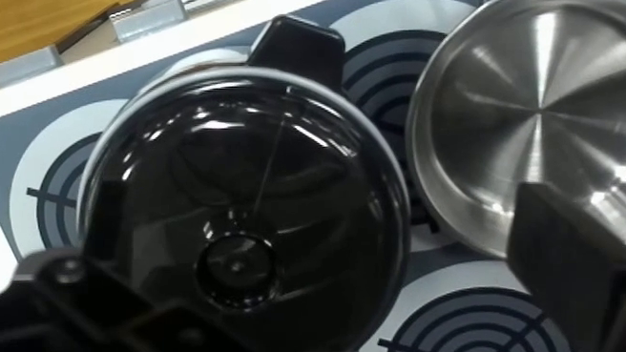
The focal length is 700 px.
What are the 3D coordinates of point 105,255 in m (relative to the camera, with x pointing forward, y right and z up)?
(0.122, -0.037, -0.014)

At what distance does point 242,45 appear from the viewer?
28.6cm

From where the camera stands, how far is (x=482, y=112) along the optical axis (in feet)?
1.008

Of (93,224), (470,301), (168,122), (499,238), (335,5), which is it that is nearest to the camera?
(93,224)

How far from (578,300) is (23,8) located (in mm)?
761

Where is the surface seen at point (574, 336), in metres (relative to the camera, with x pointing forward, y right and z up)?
(0.148, 0.049, -0.030)

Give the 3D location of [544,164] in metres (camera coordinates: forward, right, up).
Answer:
(0.316, 0.095, 0.006)

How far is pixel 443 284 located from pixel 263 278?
12.0cm

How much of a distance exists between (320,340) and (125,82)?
0.133 metres

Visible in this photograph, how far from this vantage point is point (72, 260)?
0.373ft

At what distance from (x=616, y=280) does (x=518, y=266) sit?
3.5 cm

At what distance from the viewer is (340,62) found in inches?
9.62

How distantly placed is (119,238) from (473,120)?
8.27 inches

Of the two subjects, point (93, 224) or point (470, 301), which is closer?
point (93, 224)

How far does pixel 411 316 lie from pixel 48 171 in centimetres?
18.2

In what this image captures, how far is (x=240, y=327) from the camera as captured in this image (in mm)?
245

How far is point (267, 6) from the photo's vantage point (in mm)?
291

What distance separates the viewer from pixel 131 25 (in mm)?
338

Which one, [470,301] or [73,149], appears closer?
[73,149]

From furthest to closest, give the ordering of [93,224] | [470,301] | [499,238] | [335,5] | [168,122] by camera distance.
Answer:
[470,301] > [499,238] > [335,5] > [168,122] > [93,224]

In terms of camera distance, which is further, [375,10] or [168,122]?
[375,10]

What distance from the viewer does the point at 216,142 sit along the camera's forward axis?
9.37 inches

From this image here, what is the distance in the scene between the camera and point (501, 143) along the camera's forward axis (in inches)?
12.32
